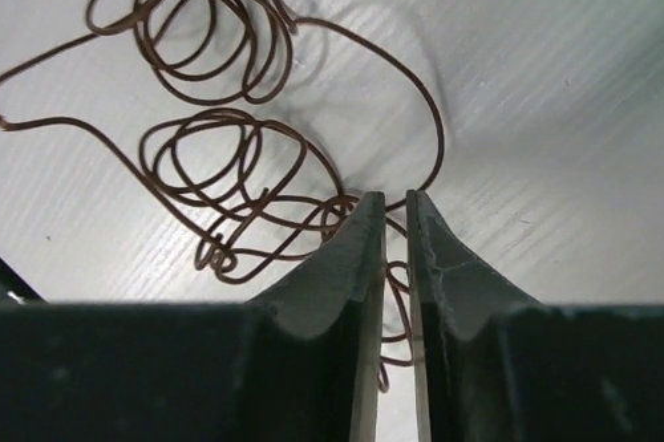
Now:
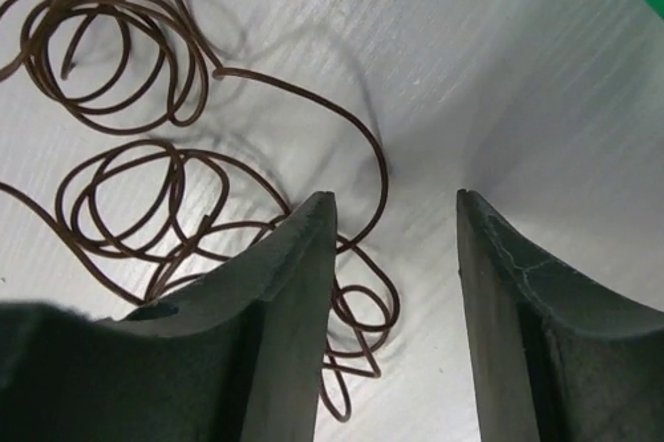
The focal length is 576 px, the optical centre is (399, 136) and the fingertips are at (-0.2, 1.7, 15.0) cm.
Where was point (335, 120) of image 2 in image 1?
[399, 111]
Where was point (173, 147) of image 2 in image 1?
[249, 116]
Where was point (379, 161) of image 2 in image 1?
[436, 144]
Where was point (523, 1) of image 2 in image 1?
[588, 21]
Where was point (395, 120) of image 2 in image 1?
[456, 117]
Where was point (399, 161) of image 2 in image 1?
[454, 151]
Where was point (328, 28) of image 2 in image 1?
[407, 28]
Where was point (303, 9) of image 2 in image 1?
[384, 9]
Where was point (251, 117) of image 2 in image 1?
[321, 102]
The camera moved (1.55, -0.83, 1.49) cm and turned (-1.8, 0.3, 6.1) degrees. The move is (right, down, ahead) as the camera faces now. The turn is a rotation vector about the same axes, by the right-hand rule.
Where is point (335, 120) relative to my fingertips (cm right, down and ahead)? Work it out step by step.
Match in image 1: (399, 111)
Lens distortion: small
With the camera's turn undone = (399, 111) rotated by (1.8, -0.3, -6.1) degrees = (392, 93)
Shift in x = 392 − 335 = 57 px
Pixels from centre = 392 − 399 = -7 px
Depth = (focal length × move right − pixels from centre × move ahead) / shift = (576 × 1.55 − (-7) × 1.49) / 57 = (892.8 − (-10.43)) / 57 = 903.23 / 57 = 15.8 cm
Right of the camera = (x − centre x) × depth / focal length = (335 − 399) × 15.8 / 576 = -1.8 cm
Down from the camera = (y − centre y) × depth / focal length = (120 − 136) × 15.8 / 576 = -0.4 cm
Offset = (right, down, depth) − fingertips = (-1.8, -0.4, 15.8) − (-0.2, 1.7, 15.0) = (-1.6, -2.1, 0.8) cm
Between the fingers? no
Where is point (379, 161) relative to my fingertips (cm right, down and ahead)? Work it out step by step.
Match in image 1: (436, 144)
Lens distortion: small
With the camera's turn undone = (436, 144) rotated by (1.8, -0.3, -6.1) degrees = (433, 122)
Shift in x = 433 − 379 = 54 px
Pixels from centre = 433 − 399 = 34 px
Depth = (focal length × move right − pixels from centre × move ahead) / shift = (576 × 1.55 − 34 × 1.49) / 54 = (892.8 − 50.66) / 54 = 842.14 / 54 = 15.6 cm
Right of the camera = (x − centre x) × depth / focal length = (379 − 399) × 15.6 / 576 = -0.5 cm
Down from the camera = (y − centre y) × depth / focal length = (161 − 136) × 15.6 / 576 = 0.7 cm
Offset = (right, down, depth) − fingertips = (-0.5, 0.7, 15.6) − (-0.2, 1.7, 15.0) = (-0.3, -1.0, 0.6) cm
Between the fingers? maybe
